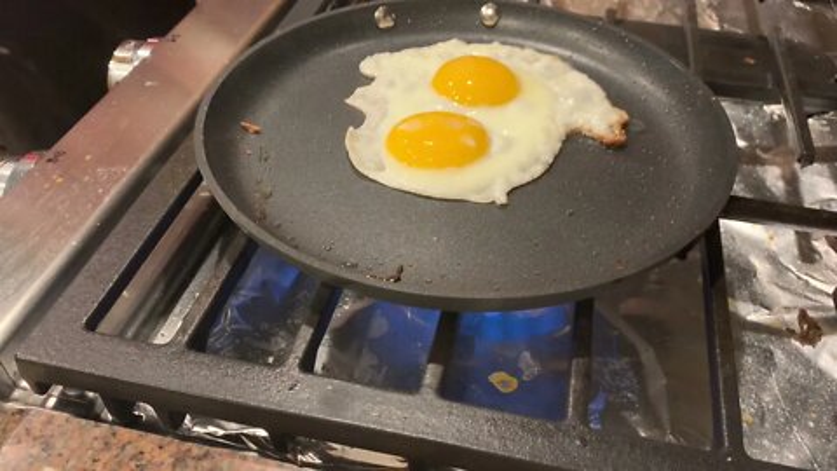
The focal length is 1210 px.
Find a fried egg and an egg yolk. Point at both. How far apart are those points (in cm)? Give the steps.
Fried egg: at (471, 117), depth: about 59.6 cm
Egg yolk: at (438, 140), depth: about 56.8 cm
Gap across the image: about 2.1 cm
Depth gap = 59.6 - 56.8 = 2.8 cm
Straight-line distance = sqrt(gap across the image^2 + depth gap^2) = sqrt(2.1^2 + 2.8^2) = 3.5 cm
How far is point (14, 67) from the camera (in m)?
0.81
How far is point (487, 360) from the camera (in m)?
0.53
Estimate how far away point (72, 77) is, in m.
0.85
